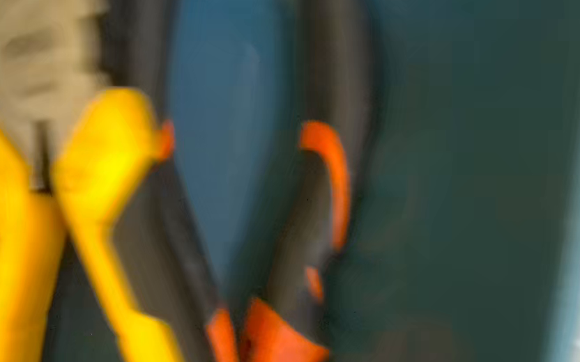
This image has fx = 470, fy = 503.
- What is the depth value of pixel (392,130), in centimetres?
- Around 11.1 cm
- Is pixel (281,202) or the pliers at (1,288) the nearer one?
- The pliers at (1,288)
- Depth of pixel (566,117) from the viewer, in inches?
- Around 3.2 in
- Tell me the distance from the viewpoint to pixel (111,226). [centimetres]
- Around 7.0 cm
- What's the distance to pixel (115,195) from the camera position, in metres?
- Around 0.070 m
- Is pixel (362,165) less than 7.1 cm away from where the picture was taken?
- No
